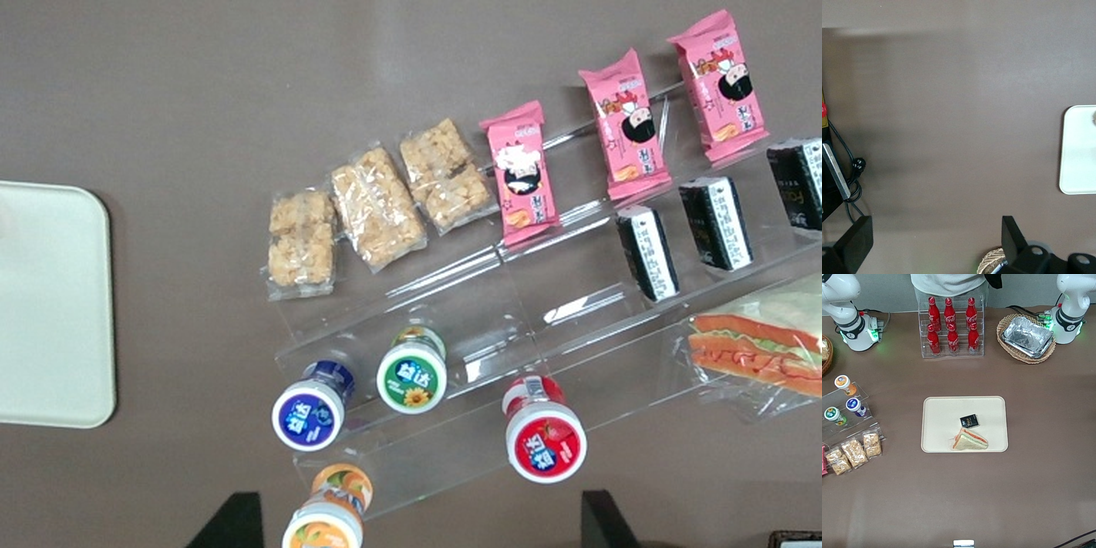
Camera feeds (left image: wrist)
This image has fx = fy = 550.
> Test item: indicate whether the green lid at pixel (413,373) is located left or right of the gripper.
left
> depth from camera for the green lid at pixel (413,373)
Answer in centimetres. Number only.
43.6
